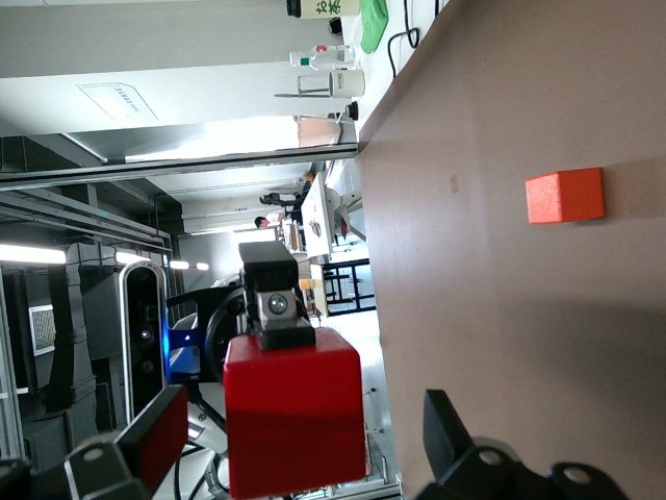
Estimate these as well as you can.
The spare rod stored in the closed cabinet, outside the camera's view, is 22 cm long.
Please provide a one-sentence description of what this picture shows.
The picture shows a sideways view of an indoor workspace with a small red cube on a brown surface, black gripper parts and a large red block in the foreground, and an office-like area in the background.
Estimate the distance that separates pixel column 287, row 456 and the red block at column 293, row 411. Measure in metres. Tell me briefly.
~0.016 metres
Determine whether pixel column 149, row 54 is positioned at a distance of less than 1.2 metres from the camera. Reply YES or NO.
NO
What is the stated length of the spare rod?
The stated length of the spare rod is 22 cm.
How much farther from the camera is pixel column 389, row 122 than the red block at column 293, row 411 in metres? Tell me briefly.
by 0.893 metres
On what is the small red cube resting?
The small red cube is resting on a plain brown surface.
Which one is more distant from the lens: pixel column 287, row 456 or pixel column 215, row 70? Answer in a sentence.
Pixel column 215, row 70 is the more distant one.
